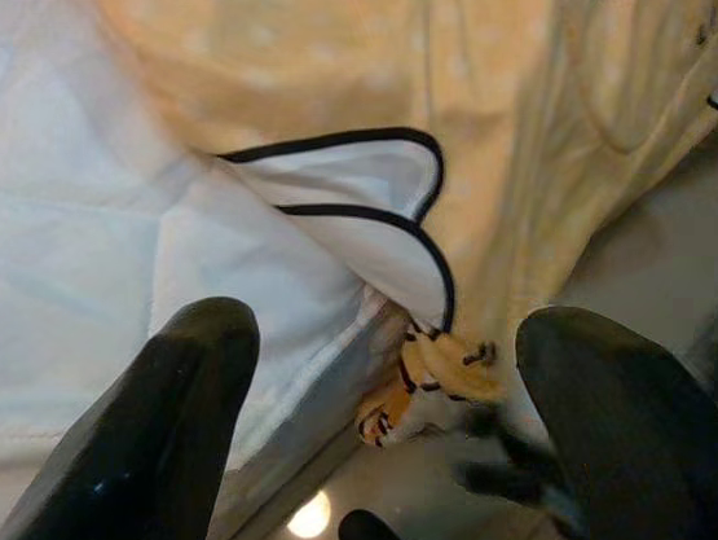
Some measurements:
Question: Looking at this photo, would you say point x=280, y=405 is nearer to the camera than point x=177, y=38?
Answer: No

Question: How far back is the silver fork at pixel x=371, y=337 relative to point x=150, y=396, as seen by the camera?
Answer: Not in frame

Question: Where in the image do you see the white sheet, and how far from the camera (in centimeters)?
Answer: x=43, y=251, 22.3 centimetres

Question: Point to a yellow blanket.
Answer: x=472, y=110

